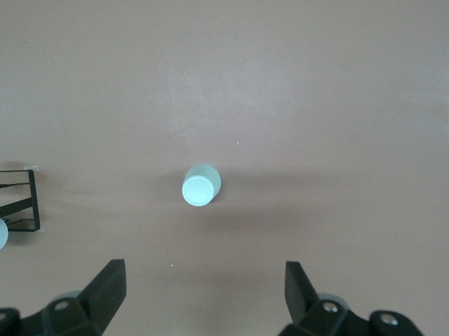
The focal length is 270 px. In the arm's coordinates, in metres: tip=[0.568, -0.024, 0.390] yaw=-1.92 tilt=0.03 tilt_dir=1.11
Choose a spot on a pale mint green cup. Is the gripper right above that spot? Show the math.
Pale mint green cup: pixel (200, 185)
Going straight down, the gripper lands at: (225, 176)
Gap right in the image ≈ -0.039 m
Gap up in the image ≈ -0.003 m
Image right, in the arm's axes = (cos(yaw), sin(yaw)) = (cos(-1.92), sin(-1.92)) = (-0.342, -0.940)
Image up, in the arm's axes = (-sin(yaw), cos(yaw)) = (0.940, -0.342)
Move = gap right × image right + gap up × image up = -0.039 × (-0.342, -0.940) + (-0.003) × (0.940, -0.342) = (0.011, 0.038) m
Target = tip + move = (0.568, -0.024) + (0.011, 0.038) = (0.579, 0.014) m
Distance to move = √(0.011² + 0.038²) = 0.040 m
Lined up (within 0.02 m)? 0.040 ≥ 0.02, so no
